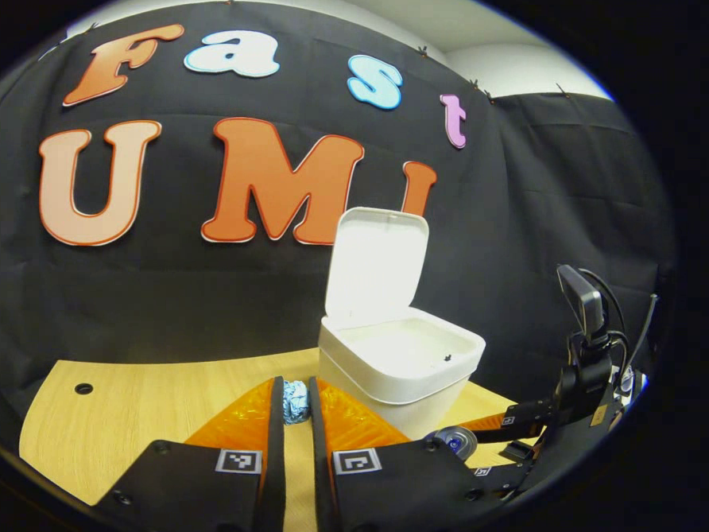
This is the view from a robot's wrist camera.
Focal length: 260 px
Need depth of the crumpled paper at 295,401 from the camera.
approximately 0.116 m
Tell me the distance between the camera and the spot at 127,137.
approximately 0.284 m
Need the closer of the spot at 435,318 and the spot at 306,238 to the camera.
the spot at 435,318
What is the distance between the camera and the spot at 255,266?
approximately 0.549 m
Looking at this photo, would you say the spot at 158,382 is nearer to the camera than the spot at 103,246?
no
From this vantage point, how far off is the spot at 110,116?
approximately 0.238 m
